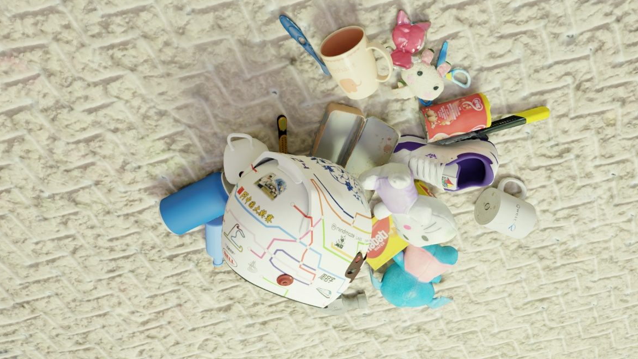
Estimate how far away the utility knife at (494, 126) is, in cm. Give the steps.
Edge pixels: (436, 143), (549, 111)
Actual size across the view ≈ 22.7 cm
Size in the image = √((549 − 436)² + (143 − 111)²) = 117 px
Focal length ≈ 500 px
Depth = focal length × actual size / size in the image = 500 × 22.7 / 117 = 97.0 cm
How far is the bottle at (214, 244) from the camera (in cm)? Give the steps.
Edge pixels: (215, 218), (216, 267)
Actual size across the view ≈ 10.2 cm
Size in the image = √((216 − 215)² + (267 − 218)²) = 49 px
Depth = focal length × actual size / size in the image = 500 × 10.2 / 49 = 104.1 cm
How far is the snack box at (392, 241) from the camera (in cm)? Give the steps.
Edge pixels: (366, 256), (434, 196)
Actual size across the view ≈ 19.2 cm
Size in the image = √((434 − 366)² + (256 − 196)²) = 91 px
Depth = focal length × actual size / size in the image = 500 × 19.2 / 91 = 105.5 cm
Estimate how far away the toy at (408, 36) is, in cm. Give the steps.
Edge pixels: (419, 22), (401, 68)
Actual size across the view ≈ 8.5 cm
Size in the image = √((419 − 401)² + (68 − 22)²) = 49 px
Depth = focal length × actual size / size in the image = 500 × 8.5 / 49 = 86.7 cm
